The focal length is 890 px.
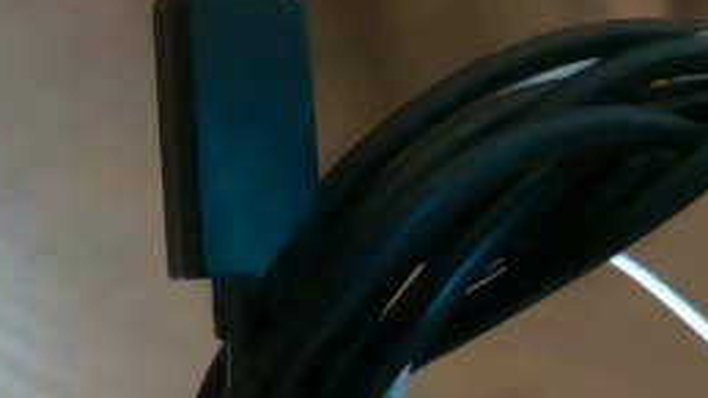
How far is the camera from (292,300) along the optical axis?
0.312ft

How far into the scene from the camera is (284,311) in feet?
0.31

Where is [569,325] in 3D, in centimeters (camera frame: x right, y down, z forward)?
(6.1, 3.7, 26.7)

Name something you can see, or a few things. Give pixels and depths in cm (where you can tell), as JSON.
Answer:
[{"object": "pale strand", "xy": [706, 325]}, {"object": "USB plug", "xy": [234, 53], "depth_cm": 9.6}]

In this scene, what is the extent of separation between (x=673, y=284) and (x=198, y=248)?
218 millimetres

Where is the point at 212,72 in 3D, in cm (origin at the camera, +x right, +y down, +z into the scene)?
(-1.5, -1.3, 9.4)

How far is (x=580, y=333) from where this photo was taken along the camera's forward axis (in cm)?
27.0

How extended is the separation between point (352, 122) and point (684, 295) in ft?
0.41

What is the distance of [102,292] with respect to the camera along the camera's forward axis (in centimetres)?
21.0

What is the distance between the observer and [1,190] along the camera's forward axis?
0.20m

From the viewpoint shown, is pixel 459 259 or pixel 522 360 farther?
pixel 522 360

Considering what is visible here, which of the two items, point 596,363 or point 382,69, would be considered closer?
point 382,69

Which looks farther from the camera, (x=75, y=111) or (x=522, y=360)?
(x=522, y=360)

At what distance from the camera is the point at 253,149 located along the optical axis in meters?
0.10

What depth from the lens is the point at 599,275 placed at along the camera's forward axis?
26.6 cm

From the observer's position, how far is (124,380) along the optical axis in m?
0.22

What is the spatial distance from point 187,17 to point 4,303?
0.437 feet

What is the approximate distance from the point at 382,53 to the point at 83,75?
72mm
